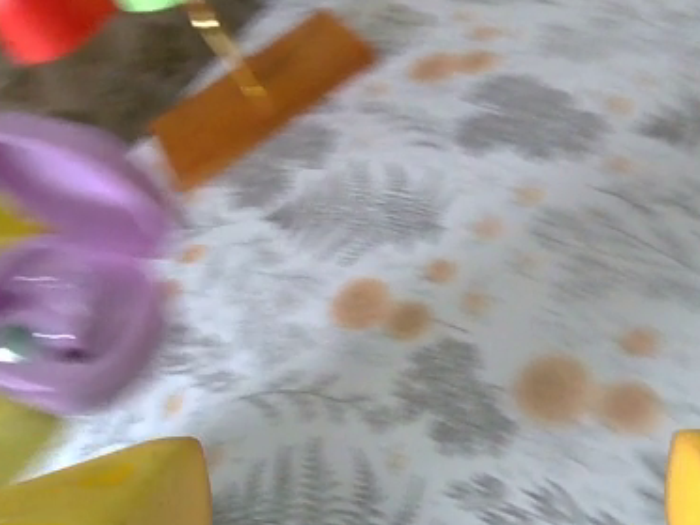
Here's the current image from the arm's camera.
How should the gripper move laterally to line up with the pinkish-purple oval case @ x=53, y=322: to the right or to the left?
left

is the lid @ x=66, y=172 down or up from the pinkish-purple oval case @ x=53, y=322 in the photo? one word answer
up

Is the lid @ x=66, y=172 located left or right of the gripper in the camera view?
left

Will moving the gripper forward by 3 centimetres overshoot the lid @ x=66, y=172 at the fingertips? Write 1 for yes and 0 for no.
0

